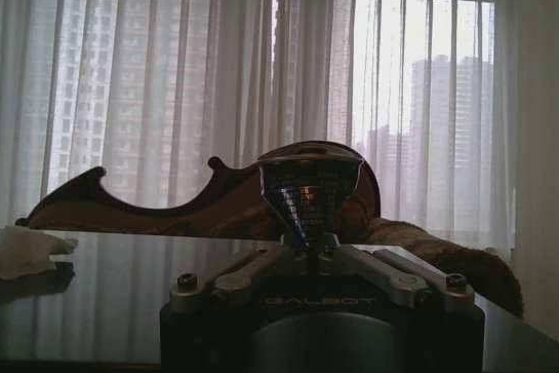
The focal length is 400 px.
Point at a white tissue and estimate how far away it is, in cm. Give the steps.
Position in the image: (22, 250)
Endpoints: (28, 273), (38, 231)
Size in pixels = √((38 − 28)² + (273 − 231)²) = 43 px
True size ≈ 4.8 cm
Depth = focal length × true size ÷ size in pixels = 400 × 4.8 ÷ 43 = 44.7 cm
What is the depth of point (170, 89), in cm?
248.8
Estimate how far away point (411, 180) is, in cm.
256.4
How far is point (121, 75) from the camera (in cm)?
247.0
